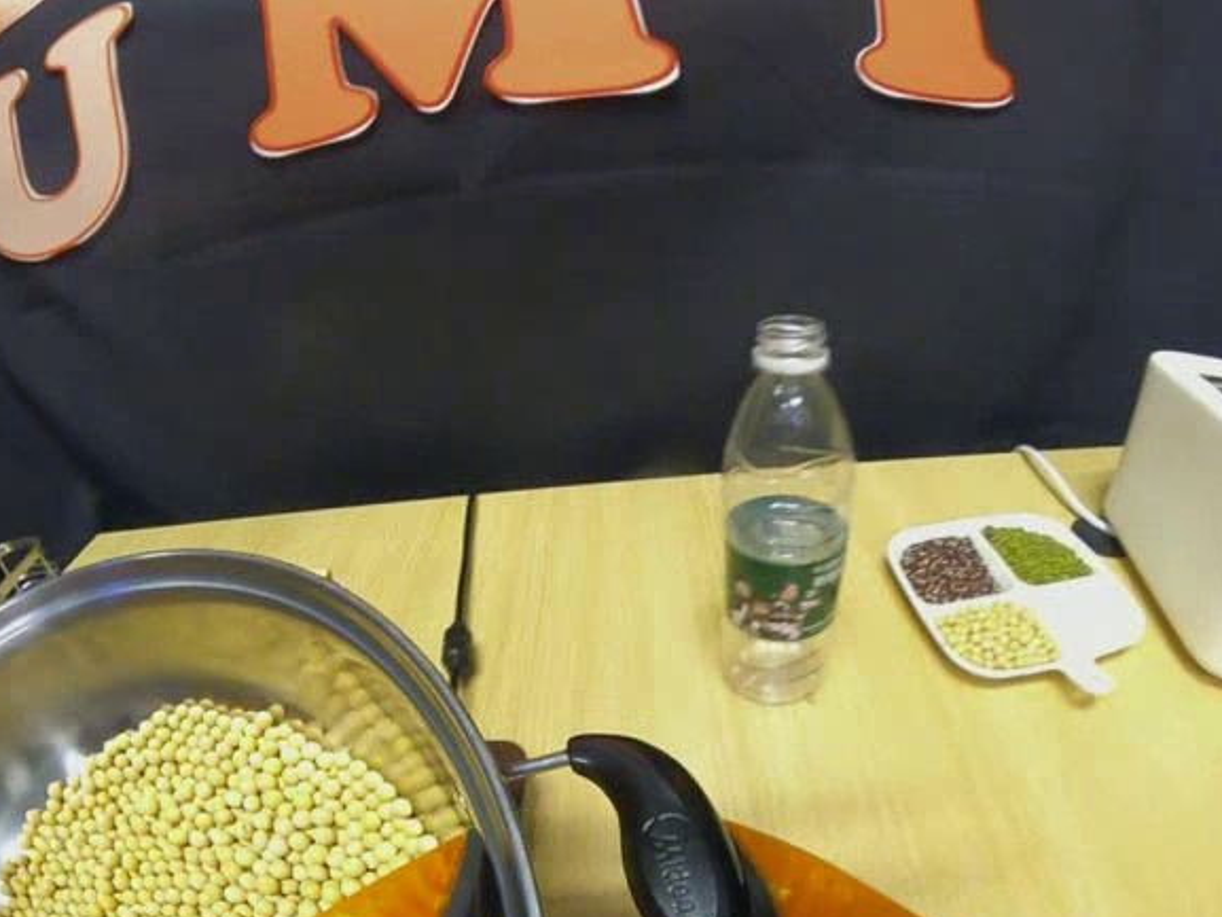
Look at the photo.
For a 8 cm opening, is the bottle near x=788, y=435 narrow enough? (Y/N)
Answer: Y
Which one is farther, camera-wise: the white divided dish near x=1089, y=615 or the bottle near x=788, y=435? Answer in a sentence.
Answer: The white divided dish sits farther back.
